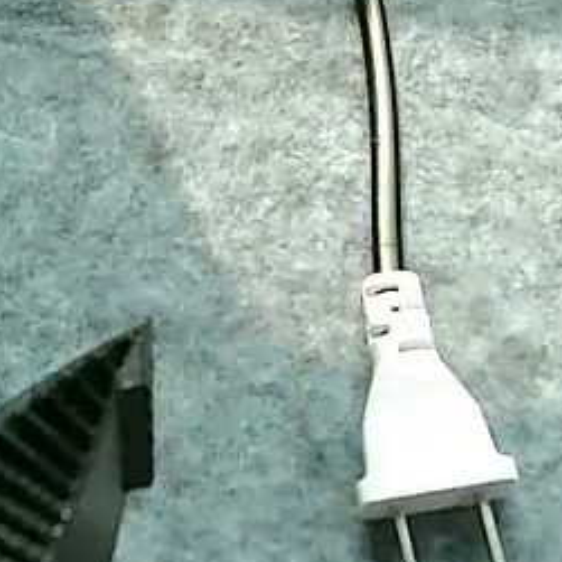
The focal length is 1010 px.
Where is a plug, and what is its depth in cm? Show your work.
Location: (433, 457)
Endpoints: (364, 437), (492, 438)
Size in pixels = √((492 - 364)² + (438 - 437)²) = 128 px
True size ≈ 1.9 cm
Distance from the camera = focal length × true size / size in pixels = 1010 × 1.9 / 128 = 15.0 cm
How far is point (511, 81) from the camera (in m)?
0.19
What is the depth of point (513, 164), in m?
0.18
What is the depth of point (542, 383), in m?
0.17
